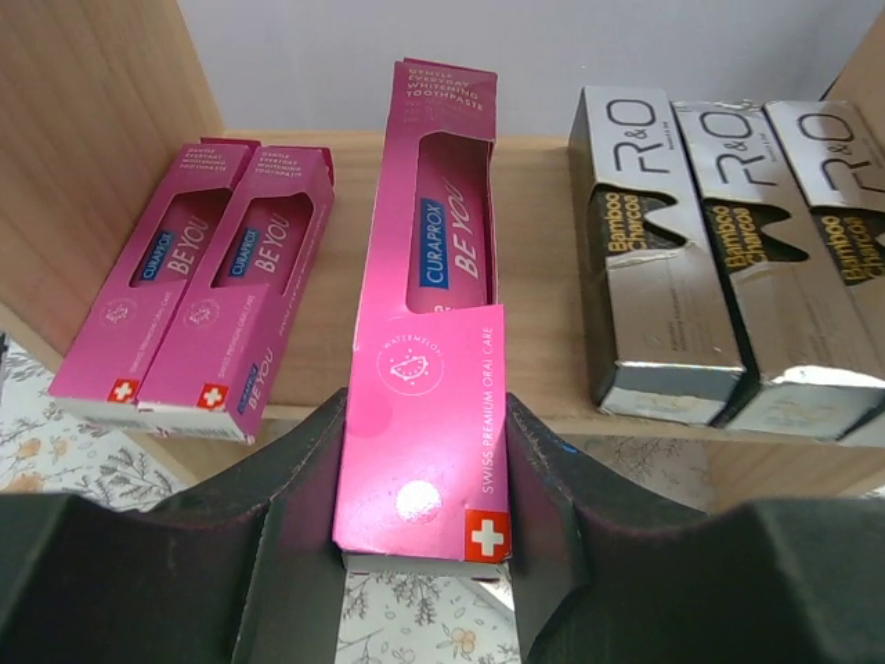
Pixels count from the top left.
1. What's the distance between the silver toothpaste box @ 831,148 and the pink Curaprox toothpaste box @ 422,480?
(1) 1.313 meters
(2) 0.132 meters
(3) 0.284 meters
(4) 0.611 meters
3
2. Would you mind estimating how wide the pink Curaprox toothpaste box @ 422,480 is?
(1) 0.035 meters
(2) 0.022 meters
1
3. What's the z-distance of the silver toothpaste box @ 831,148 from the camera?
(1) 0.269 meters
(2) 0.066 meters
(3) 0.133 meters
1
